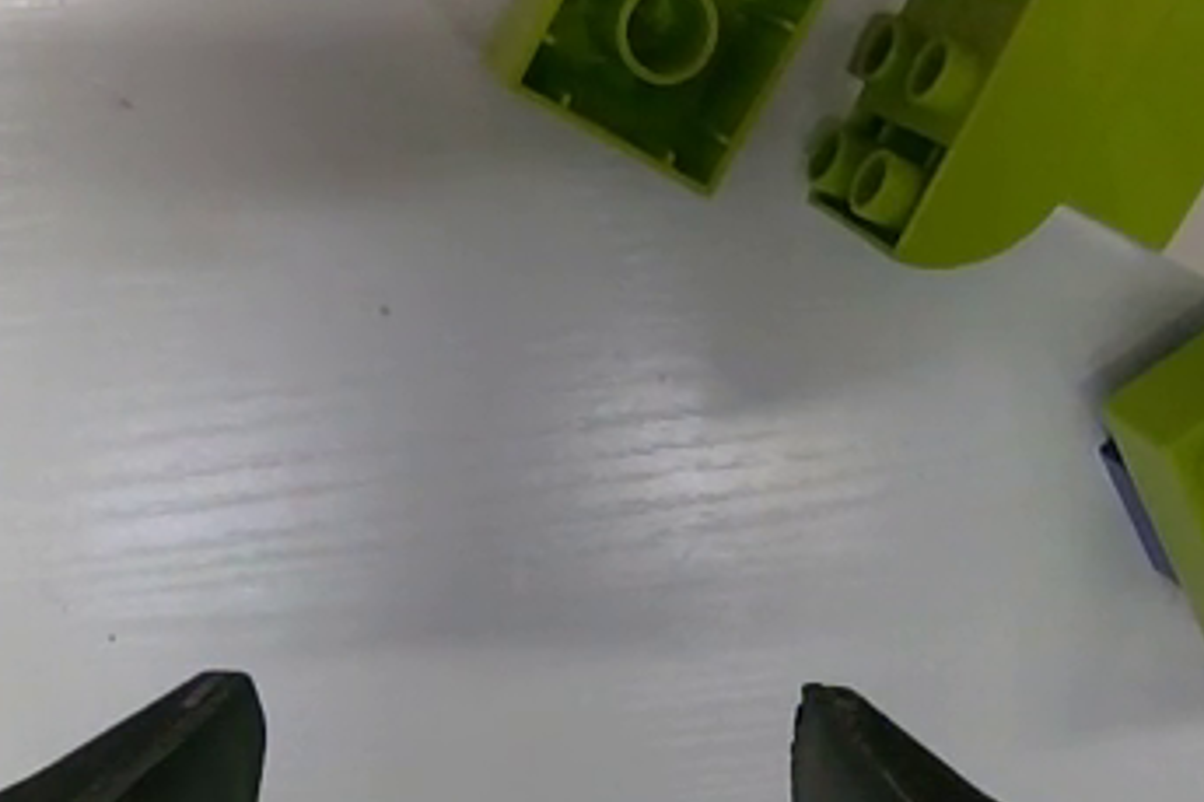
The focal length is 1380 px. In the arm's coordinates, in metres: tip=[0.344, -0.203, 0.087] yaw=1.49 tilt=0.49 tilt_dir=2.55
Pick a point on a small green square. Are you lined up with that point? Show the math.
Small green square: at (659, 15)
Spot straight below the gripper: (405, 457)
Offset right in the picture ≈ 0.032 m
Offset up in the picture ≈ 0.066 m
Picture right, in the arm's axes = (cos(yaw), sin(yaw)) = (cos(1.49), sin(1.49)) = (0.081, 0.997)
Picture up, in the arm's axes = (-sin(yaw), cos(yaw)) = (-0.997, 0.081)
Move = offset right × picture right + offset up × picture up = 0.032 × (0.081, 0.997) + 0.066 × (-0.997, 0.081) = (-0.063, 0.037) m
New position = tip + move = (0.344, -0.203) + (-0.063, 0.037) = (0.281, -0.166) m
Length of the move = √((-0.063)² + 0.037²) = 0.073 m
Lined up (within 0.02 m)? 0.073 ≥ 0.02, so no
